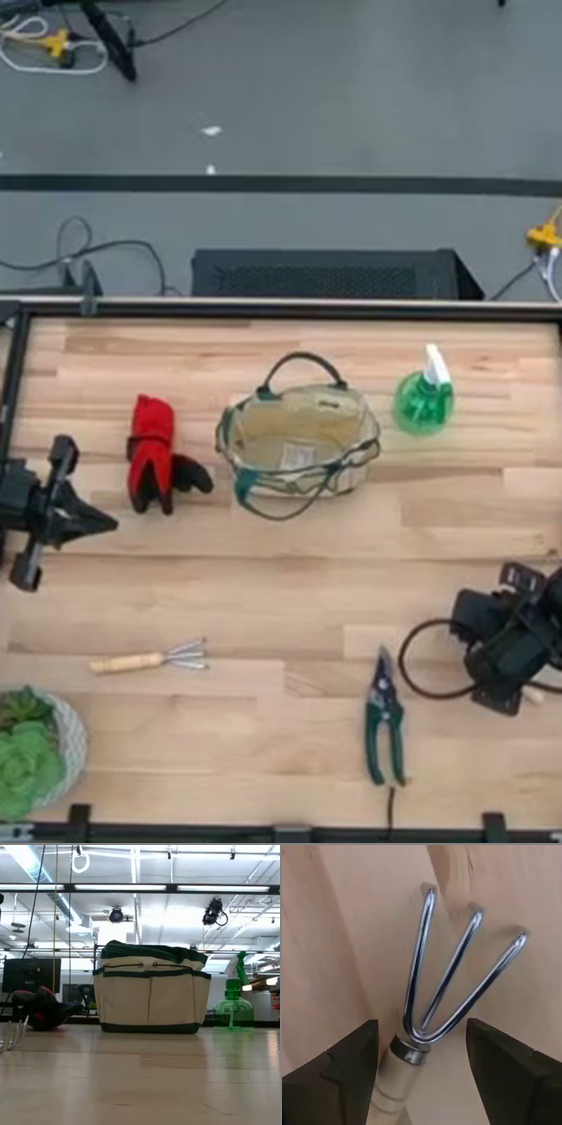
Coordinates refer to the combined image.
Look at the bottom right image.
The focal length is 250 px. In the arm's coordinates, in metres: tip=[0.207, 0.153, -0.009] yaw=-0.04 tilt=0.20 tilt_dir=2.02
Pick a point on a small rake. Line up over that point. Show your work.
Small rake: at (450, 973)
Where the gripper would land: (425, 1028)
Gap right in the picture ≈ 0.010 m
Gap up in the picture ≈ 0.024 m
Picture right, in the arm's axes = (cos(yaw), sin(yaw)) = (cos(-0.04), sin(-0.04)) = (0.999, -0.040)
Picture up, in the arm's axes = (-sin(yaw), cos(yaw)) = (0.040, 0.999)
Move = gap right × picture right + gap up × picture up = 0.010 × (0.999, -0.040) + 0.024 × (0.040, 0.999) = (0.011, 0.024) m
New position = tip + move = (0.207, 0.153) + (0.011, 0.024) = (0.218, 0.177) m
Distance to move = √(0.011² + 0.024²) = 0.026 m
Already lined up (within 0.02 m)? 0.026 ≥ 0.02, so no
